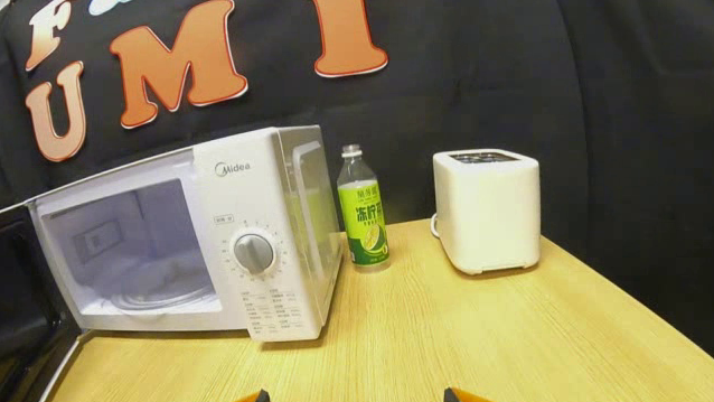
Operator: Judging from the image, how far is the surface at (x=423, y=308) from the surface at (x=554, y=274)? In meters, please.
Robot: The distance is about 0.18 m.
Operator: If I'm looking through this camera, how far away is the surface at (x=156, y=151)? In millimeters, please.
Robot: About 766 mm from the camera.
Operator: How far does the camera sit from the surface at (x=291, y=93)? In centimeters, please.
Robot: Estimated at 73 cm.
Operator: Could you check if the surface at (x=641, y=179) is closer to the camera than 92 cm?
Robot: Yes.
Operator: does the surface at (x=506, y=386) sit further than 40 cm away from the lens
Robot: No.
